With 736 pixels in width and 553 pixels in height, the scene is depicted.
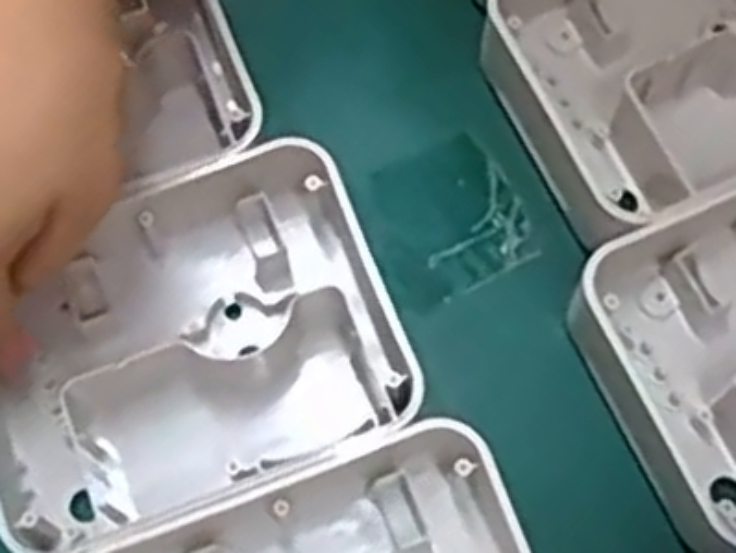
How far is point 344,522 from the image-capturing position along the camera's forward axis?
377 mm

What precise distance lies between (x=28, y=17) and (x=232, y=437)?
0.148m

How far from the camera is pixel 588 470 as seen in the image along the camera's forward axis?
402 mm

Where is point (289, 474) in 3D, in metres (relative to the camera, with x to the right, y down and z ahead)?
(-0.022, 0.056, 0.353)

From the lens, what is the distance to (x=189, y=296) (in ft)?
1.313

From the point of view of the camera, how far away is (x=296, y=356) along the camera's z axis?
0.398 metres

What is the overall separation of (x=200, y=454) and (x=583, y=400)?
4.91 inches

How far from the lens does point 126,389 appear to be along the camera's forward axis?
387 millimetres

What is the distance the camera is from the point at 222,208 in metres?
0.402

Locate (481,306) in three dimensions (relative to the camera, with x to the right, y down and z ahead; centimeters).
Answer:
(3.7, 1.0, 41.2)

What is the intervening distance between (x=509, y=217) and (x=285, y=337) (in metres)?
0.087

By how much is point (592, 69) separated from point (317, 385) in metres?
0.150

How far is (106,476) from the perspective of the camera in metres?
0.381

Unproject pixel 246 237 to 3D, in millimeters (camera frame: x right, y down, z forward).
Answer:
(-40, -13, 405)

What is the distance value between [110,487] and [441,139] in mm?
163

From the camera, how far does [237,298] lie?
0.402 m

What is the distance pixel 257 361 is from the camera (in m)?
0.395
